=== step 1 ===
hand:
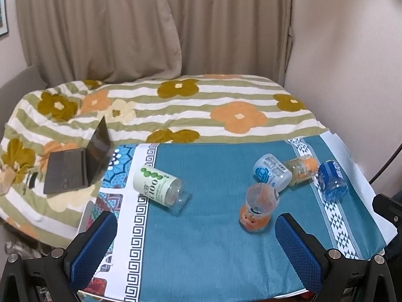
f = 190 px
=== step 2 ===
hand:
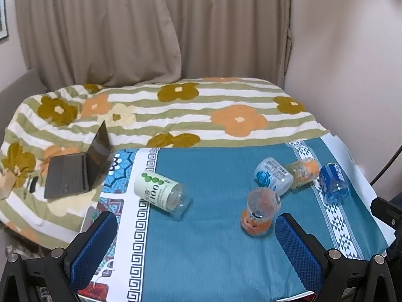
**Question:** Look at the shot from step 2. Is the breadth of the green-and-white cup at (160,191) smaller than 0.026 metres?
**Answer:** No

